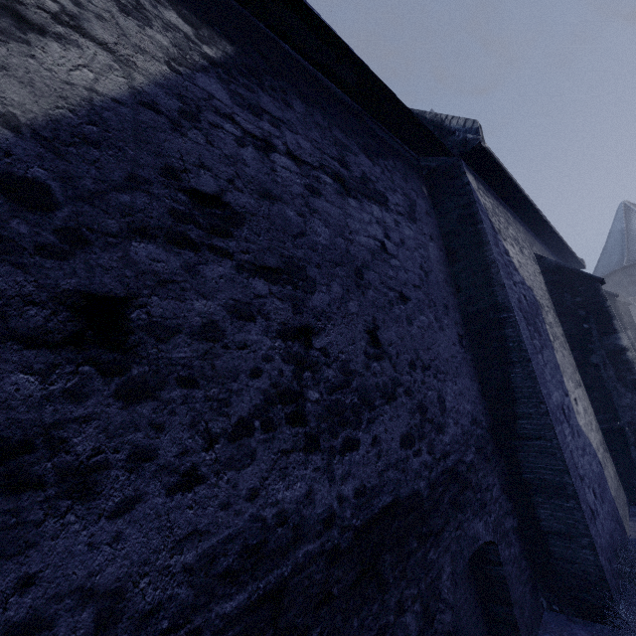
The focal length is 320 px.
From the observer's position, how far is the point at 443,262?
536 cm

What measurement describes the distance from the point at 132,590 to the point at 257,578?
637mm

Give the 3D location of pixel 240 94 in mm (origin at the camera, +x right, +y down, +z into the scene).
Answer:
(-691, -2001, 2852)

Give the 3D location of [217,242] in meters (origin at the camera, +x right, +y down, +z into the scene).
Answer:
(-0.69, -0.51, 2.18)

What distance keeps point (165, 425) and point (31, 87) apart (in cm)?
189

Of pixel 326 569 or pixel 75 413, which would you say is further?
pixel 326 569

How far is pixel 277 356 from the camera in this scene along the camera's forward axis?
225 cm

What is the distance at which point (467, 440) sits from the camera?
4090mm

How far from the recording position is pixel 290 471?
80.4 inches

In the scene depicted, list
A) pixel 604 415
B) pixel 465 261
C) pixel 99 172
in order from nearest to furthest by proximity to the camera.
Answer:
pixel 99 172 → pixel 465 261 → pixel 604 415

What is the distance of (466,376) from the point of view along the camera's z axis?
15.4ft

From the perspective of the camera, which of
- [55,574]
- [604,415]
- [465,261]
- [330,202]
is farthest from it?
[604,415]

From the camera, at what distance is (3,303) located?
133 cm

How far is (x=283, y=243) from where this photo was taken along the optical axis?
2.65 meters

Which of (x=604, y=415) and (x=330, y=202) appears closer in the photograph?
(x=330, y=202)

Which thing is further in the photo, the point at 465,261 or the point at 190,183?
the point at 465,261

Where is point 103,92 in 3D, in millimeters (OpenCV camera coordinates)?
(-1301, -1368, 1933)

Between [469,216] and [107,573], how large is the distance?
5972 mm

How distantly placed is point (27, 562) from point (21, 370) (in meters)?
0.71

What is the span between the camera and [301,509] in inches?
79.4

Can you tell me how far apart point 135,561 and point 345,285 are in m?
2.43

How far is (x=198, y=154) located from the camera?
230cm

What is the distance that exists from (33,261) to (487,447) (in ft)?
17.2
